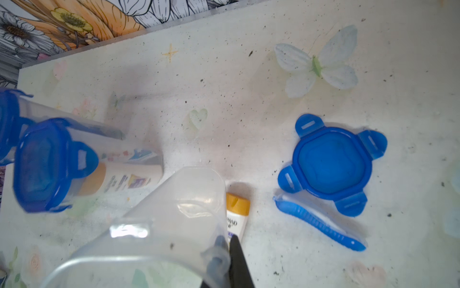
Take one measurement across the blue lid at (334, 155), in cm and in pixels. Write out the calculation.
Actual span ≈ 8.6 cm
Edge pixels: (320, 197), (343, 129)
Span in pixels = √((343 - 320)² + (197 - 129)²) = 72 px
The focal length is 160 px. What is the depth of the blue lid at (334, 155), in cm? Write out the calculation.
Depth = focal length × actual span / span in pixels = 160 × 8.6 / 72 = 19.1 cm
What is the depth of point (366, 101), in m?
0.207
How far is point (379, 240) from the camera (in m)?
0.192
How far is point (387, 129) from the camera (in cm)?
19.9
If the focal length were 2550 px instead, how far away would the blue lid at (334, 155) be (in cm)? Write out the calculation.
Depth = focal length × actual span / span in pixels = 2550 × 8.6 / 72 = 304.6 cm
